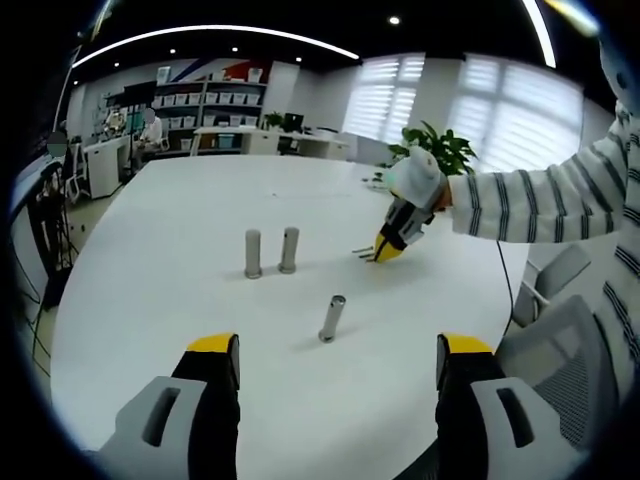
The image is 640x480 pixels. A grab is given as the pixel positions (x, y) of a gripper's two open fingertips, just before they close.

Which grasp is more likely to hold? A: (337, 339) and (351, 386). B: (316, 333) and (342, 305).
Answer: B

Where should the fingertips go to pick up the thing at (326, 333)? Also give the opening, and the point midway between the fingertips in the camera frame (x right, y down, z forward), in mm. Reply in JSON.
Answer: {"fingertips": [[325, 299], [336, 341]], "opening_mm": 56, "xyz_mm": [-4, 75, 206]}

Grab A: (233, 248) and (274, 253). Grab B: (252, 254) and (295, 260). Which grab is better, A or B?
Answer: A

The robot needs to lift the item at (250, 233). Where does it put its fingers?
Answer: [[237, 253], [268, 253]]

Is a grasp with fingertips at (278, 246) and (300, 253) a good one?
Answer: Yes

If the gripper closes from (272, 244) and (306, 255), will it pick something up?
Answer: Yes

